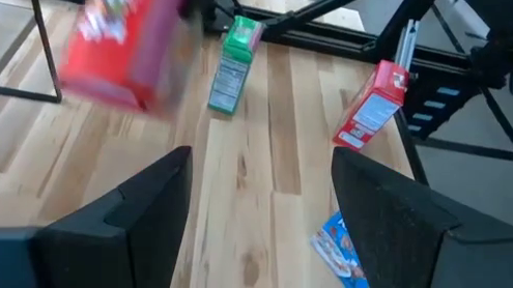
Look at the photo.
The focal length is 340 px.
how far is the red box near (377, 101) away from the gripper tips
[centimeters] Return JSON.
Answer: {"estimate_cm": 36.9}
